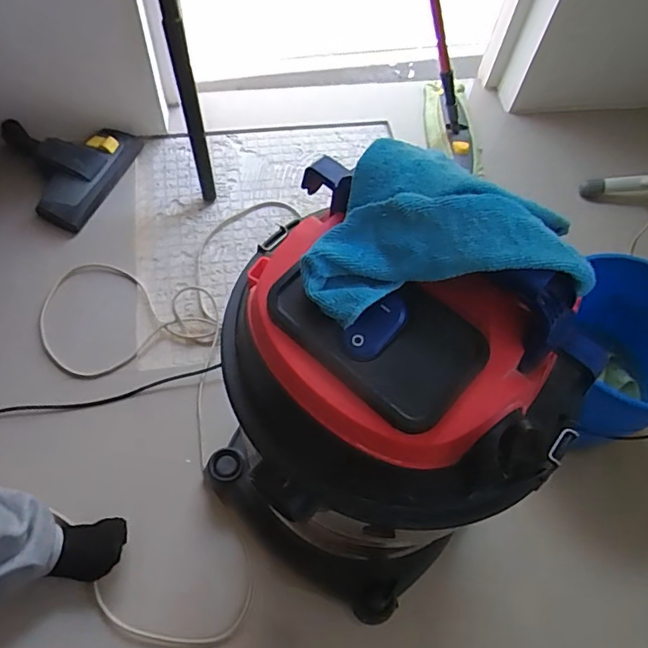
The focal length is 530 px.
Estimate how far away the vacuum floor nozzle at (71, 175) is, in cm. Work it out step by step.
Edge pixels: (3, 140), (143, 140)
True size: about 29.2 cm
Apparent size = 143 - 3 = 140 px
Distance = focal length * true size / apparent size = 530 * 29.2 / 140 = 110.5 cm
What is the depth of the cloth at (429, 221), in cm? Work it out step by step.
Edge pixels: (300, 262), (568, 225)
True size: about 18.6 cm
Apparent size = sqrt((568 - 300)^2 + (262 - 225)^2) = 271 px
Distance = focal length * true size / apparent size = 530 * 18.6 / 271 = 36.4 cm
